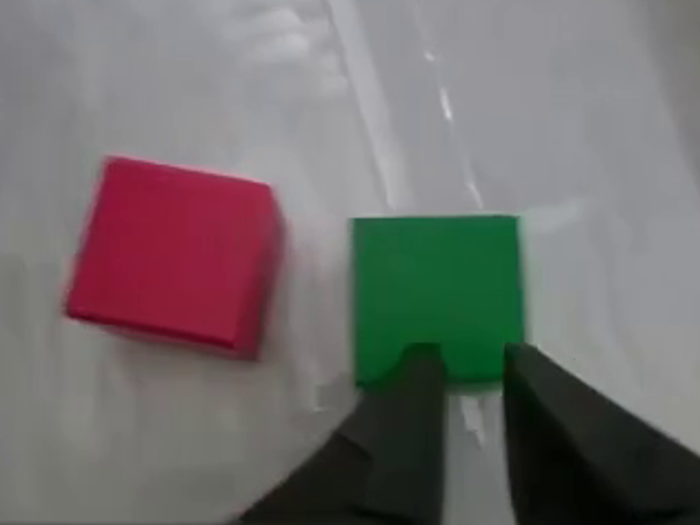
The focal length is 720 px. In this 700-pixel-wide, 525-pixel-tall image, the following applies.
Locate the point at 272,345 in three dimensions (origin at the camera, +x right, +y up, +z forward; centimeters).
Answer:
(-1.6, -1.8, 15.8)

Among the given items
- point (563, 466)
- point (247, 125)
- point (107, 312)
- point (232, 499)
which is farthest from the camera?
point (247, 125)

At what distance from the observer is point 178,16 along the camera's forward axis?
0.178 meters

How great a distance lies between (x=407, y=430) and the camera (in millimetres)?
76

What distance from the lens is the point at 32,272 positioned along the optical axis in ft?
0.536

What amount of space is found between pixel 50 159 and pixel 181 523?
87 mm

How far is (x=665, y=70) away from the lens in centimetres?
17.2

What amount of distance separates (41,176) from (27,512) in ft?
0.239

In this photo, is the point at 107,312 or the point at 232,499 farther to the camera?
the point at 232,499

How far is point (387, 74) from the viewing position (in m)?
0.173

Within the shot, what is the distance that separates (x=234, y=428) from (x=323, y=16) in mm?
100

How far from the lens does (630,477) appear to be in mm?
65

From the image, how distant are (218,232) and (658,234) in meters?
0.099

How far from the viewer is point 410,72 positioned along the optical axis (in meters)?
0.173

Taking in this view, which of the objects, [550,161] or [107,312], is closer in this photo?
[107,312]

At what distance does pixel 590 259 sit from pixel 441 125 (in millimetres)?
46

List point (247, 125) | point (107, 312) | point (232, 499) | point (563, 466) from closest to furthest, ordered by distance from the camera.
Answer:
point (563, 466) < point (107, 312) < point (232, 499) < point (247, 125)

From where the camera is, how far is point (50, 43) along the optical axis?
177 mm

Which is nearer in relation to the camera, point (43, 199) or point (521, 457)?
point (521, 457)

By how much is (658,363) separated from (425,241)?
64 millimetres

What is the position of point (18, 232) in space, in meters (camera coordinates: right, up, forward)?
(-0.074, 0.007, 0.166)

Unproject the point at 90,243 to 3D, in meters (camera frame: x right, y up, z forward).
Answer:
(-0.046, 0.003, 0.133)

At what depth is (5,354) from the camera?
0.159 m
